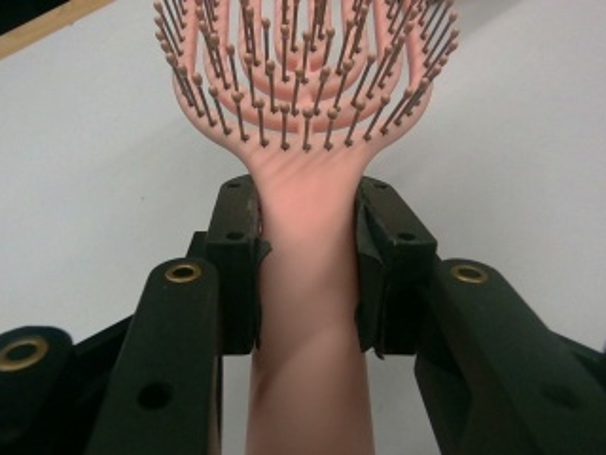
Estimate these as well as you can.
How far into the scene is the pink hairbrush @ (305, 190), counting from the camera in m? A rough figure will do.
Roughly 0.10 metres from the viewpoint.

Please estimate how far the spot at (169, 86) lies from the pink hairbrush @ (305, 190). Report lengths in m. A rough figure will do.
Looks like 0.19 metres.

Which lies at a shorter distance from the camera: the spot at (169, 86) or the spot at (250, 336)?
The nearer one is the spot at (250, 336).

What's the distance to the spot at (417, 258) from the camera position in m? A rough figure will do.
Close to 0.08 metres.

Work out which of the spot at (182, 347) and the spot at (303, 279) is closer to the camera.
The spot at (182, 347) is closer to the camera.

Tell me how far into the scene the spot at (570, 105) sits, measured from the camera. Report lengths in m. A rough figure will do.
Roughly 0.19 metres.

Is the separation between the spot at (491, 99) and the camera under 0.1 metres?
no

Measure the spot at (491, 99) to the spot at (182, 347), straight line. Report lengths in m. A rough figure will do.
Around 0.20 metres, point to point.

